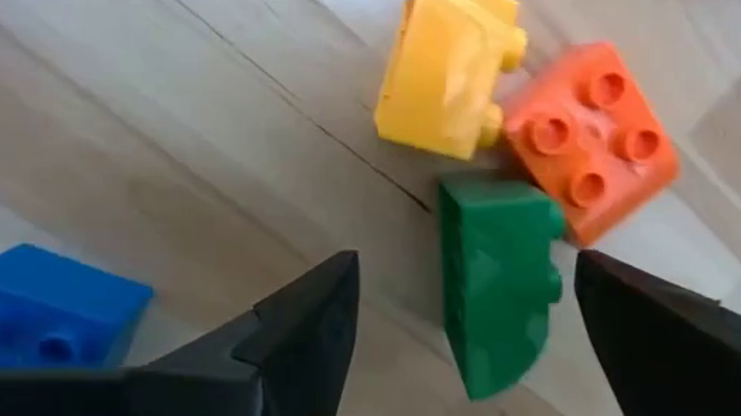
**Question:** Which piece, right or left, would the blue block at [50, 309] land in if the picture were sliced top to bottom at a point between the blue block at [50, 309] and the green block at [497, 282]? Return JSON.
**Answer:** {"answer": "left"}

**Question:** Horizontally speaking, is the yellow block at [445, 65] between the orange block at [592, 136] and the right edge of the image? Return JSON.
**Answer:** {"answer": "no"}

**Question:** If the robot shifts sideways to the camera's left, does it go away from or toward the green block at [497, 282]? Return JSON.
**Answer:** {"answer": "away from"}

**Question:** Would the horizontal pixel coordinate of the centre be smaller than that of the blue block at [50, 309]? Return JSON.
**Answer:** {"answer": "no"}

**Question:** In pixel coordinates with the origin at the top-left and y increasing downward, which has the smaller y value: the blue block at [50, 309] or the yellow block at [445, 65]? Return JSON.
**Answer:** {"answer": "the yellow block"}

